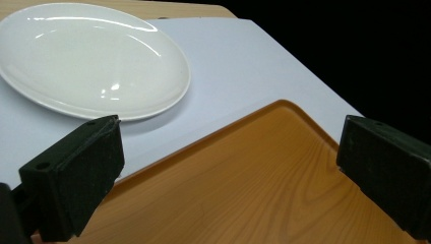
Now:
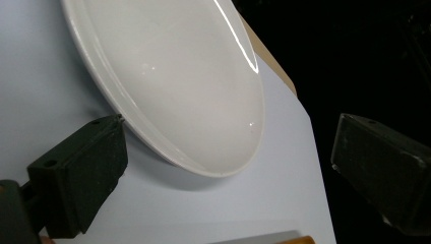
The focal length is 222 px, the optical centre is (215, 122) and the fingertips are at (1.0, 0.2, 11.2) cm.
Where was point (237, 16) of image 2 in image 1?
[109, 10]
